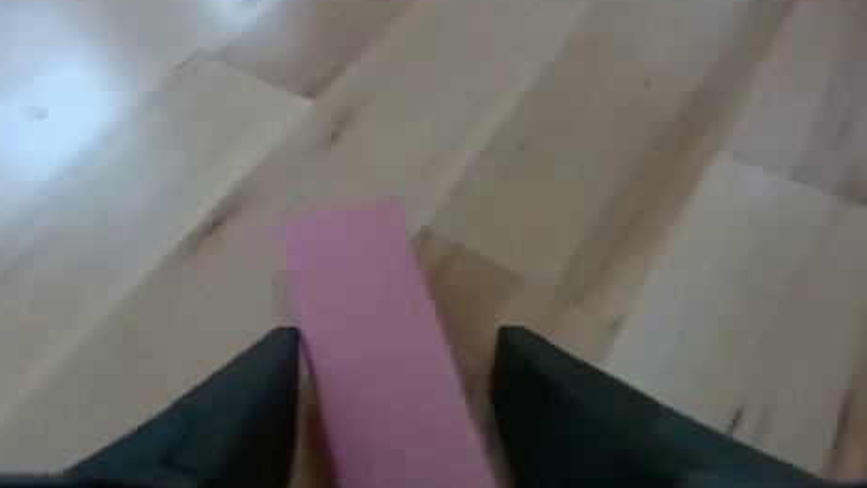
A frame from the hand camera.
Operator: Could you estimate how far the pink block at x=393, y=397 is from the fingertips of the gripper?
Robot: 0.020 metres.
